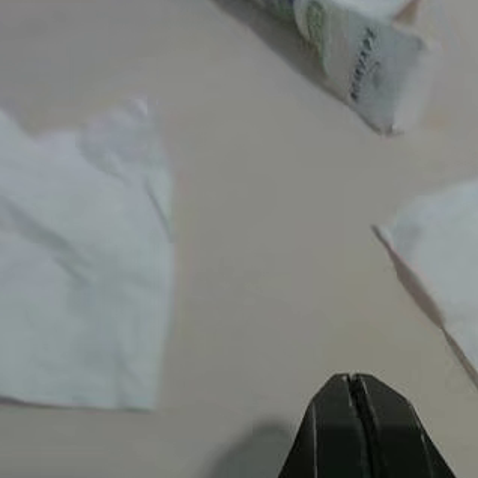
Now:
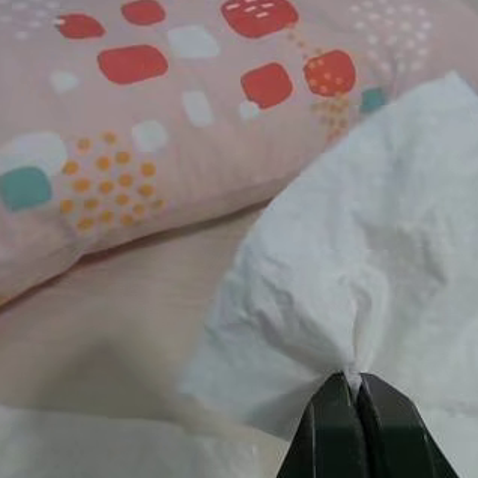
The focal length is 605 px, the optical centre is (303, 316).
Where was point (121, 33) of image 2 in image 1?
out of view
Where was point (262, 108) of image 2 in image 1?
out of view
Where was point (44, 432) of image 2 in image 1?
out of view
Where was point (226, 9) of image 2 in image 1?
out of view
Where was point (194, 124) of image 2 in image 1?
out of view
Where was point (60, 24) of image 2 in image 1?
out of view
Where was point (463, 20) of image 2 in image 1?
out of view
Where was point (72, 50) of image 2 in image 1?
out of view
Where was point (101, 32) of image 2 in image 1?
out of view
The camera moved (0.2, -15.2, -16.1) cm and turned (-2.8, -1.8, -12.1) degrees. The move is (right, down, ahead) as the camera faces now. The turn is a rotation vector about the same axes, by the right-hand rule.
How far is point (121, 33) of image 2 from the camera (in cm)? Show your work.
Same point in image 1: out of view, so can't triangulate
Depth ≈ 33.1 cm
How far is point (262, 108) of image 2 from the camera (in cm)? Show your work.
Same point in image 1: out of view, so can't triangulate
Depth ≈ 35.8 cm
